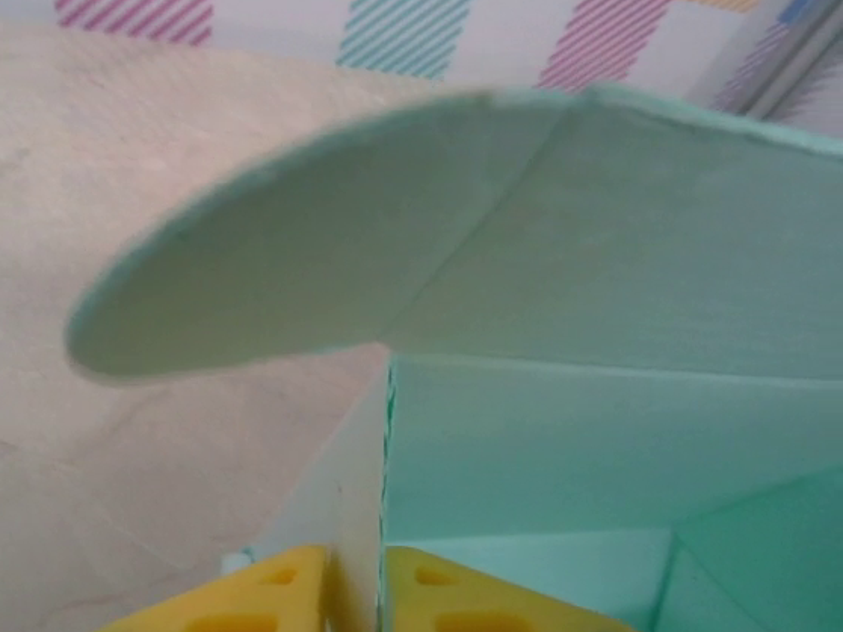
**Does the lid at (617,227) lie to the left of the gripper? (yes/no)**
No

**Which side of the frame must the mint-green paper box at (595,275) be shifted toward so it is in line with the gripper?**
Left

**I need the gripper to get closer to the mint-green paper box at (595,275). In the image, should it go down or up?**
Up

